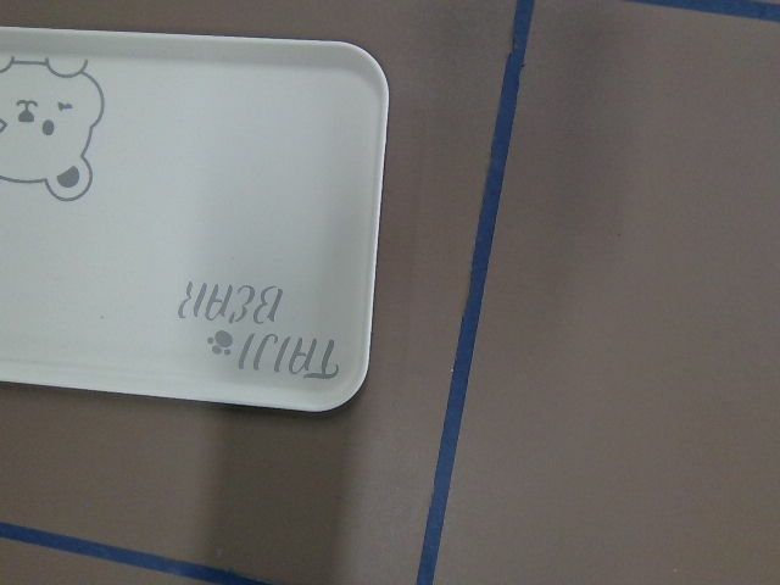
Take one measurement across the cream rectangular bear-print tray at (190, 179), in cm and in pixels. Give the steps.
True size ~ 22.5 cm
Edge pixels: (179, 396), (195, 36)
Size in the image = sqrt((195 - 179)**2 + (396 - 36)**2) = 360 px
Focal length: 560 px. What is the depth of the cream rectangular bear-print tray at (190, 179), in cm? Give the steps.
Distance from the camera = focal length * true size / size in the image = 560 * 22.5 / 360 = 35.0 cm
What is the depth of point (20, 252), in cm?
36.5
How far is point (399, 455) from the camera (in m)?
0.352
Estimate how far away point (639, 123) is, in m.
0.337
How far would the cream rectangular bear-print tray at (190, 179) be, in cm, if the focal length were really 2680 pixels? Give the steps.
Distance from the camera = focal length * true size / size in the image = 2680 * 22.5 / 360 = 167.5 cm
